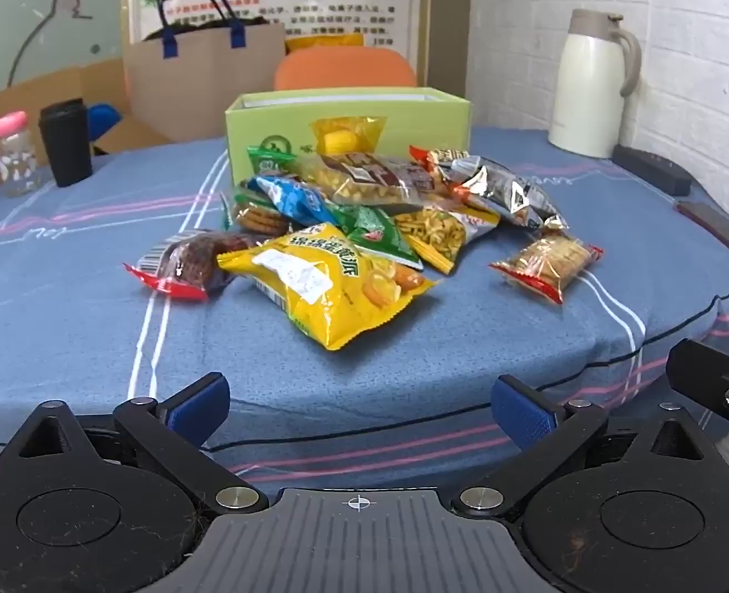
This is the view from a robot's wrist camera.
Based on this photo, what's the distance between the cracker packet near <551, 261> and the white thermos near <591, 84>? I need it in centimetres. A rough figure will do. Number only.
49
Based on this photo, what's the distance between the silver packet near <505, 193> and the surface at <361, 184>? I need it in centimetres. A rough figure will do. Number only.
11
Based on this photo, what's the distance between the open green box near <267, 126> and the blue checked cloth near <49, 275>? I need it in centimetres. A rough figure will do. Number only.
27
Based on this photo, what's the distance between the red-ended dark snack packet near <188, 263> and the black cup near <64, 141>? I need it in centimetres. A rough figure will do. Number only.
43
